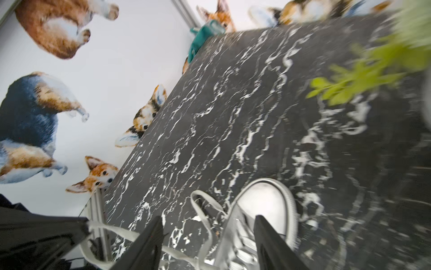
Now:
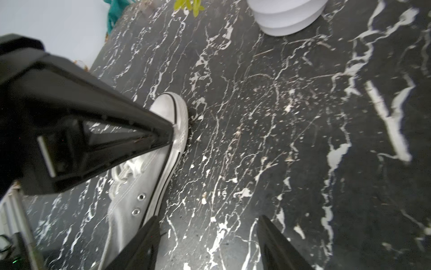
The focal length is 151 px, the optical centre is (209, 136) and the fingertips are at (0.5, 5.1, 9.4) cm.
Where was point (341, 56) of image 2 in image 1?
out of view
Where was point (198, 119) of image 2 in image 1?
[307, 223]
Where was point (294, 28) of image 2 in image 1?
out of view
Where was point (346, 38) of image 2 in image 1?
out of view
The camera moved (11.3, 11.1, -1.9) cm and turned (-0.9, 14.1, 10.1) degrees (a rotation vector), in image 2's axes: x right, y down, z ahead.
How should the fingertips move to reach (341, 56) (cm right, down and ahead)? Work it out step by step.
In image 1: out of view, so can't triangulate
Depth ≈ 18.2 cm
Right of the camera ≈ 16.0 cm
Down from the camera ≈ -9.1 cm
From the fingertips = (right, down, depth) - fingertips = (16.0, -9.1, 18.2) - (0.5, 5.1, 9.4) = (15.5, -14.2, 8.8) cm
Would the fingertips close on that exact spot? no
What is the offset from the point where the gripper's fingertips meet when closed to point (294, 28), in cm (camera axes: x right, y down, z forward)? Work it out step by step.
In image 1: out of view, so can't triangulate
Depth ≈ 21.2 cm
Right of the camera ≈ 12.0 cm
Down from the camera ≈ -14.2 cm
From the fingertips = (right, down, depth) - fingertips = (12.0, -14.2, 21.2) - (0.5, 5.1, 9.4) = (11.5, -19.3, 11.8) cm
Would the fingertips close on that exact spot? no
